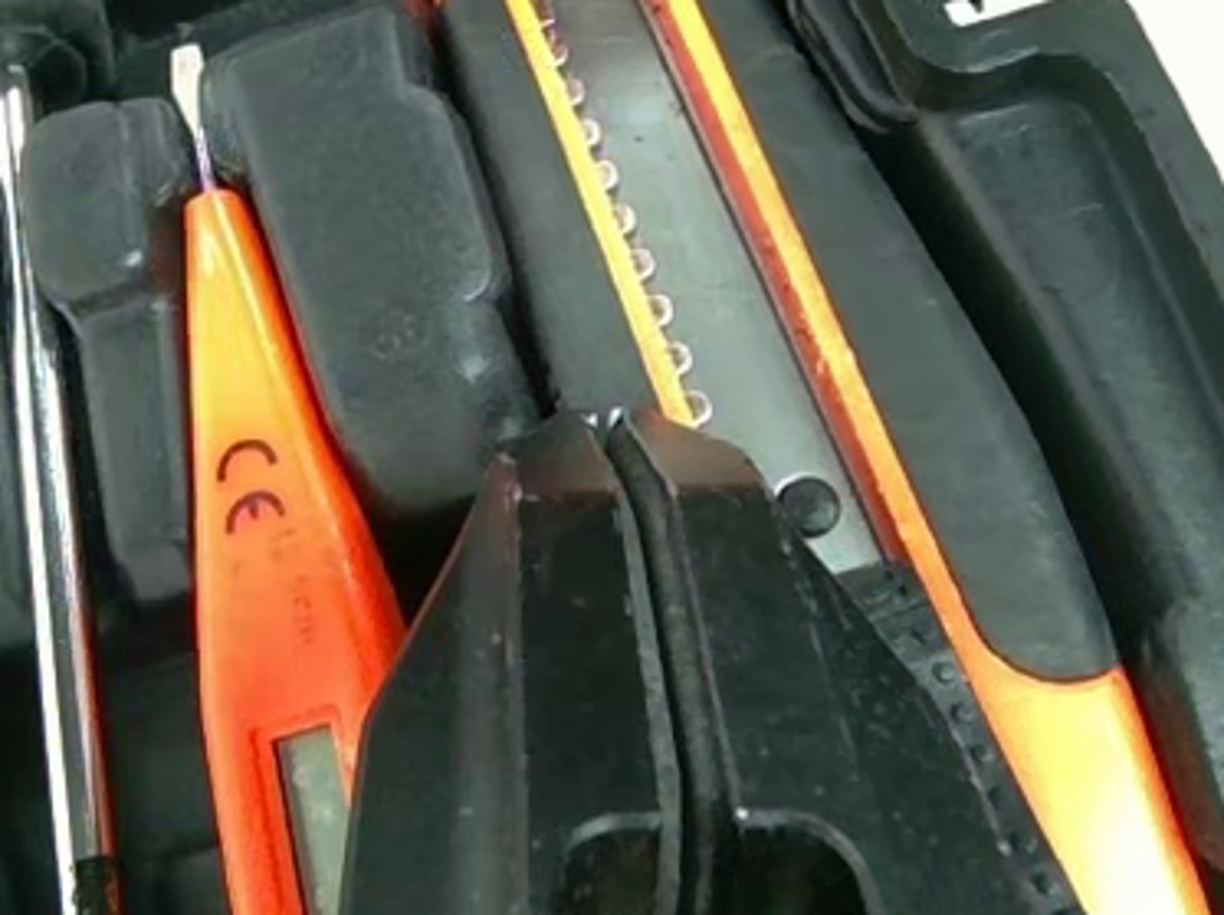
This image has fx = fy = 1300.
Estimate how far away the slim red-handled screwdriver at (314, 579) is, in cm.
10.8
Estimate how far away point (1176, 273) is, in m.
0.10
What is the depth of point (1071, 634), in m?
0.10
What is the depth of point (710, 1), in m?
0.12
